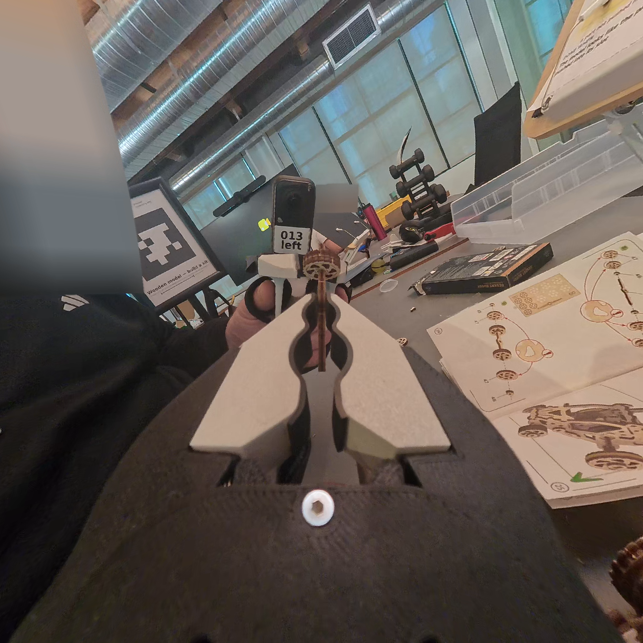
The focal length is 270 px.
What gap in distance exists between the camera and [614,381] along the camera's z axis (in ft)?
0.557

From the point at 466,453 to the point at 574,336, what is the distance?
20.4cm

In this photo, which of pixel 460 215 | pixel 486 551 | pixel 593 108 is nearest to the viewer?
pixel 486 551

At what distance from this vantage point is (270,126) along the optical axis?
13.696 feet

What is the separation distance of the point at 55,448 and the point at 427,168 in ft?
4.350

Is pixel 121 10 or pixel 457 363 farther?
pixel 121 10

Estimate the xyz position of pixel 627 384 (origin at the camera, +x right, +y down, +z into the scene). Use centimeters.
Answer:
(18.4, 3.8, 16.2)

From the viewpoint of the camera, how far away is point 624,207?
386 millimetres

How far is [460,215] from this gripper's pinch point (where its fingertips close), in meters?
0.599

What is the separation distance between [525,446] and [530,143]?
5.414 metres

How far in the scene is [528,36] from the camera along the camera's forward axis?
11.844 ft

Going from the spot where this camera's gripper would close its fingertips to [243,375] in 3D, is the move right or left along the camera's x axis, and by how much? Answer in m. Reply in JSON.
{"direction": "left", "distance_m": 0.024}

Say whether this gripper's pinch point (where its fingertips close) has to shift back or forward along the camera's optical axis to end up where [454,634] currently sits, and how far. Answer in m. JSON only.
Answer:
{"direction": "back", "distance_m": 0.116}

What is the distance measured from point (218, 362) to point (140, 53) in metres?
3.402

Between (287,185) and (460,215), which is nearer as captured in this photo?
(287,185)

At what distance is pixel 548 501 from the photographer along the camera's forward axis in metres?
0.120

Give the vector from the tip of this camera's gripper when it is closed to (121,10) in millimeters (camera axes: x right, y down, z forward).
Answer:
(-1444, -2227, 1790)

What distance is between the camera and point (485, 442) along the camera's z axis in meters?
0.065

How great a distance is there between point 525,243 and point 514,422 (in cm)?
40.3

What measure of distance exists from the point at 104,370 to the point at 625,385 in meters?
0.385

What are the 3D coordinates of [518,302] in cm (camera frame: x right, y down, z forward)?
(16.2, -1.6, 22.2)

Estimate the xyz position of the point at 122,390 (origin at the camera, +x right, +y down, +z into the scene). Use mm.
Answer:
(-178, 62, 242)

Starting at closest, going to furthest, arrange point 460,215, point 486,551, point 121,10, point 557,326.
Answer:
point 486,551 → point 557,326 → point 460,215 → point 121,10

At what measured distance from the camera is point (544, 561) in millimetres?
47

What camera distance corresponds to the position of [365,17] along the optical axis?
3.318m

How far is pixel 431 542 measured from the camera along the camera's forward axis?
1.78 inches

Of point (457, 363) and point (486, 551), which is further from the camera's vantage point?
point (457, 363)
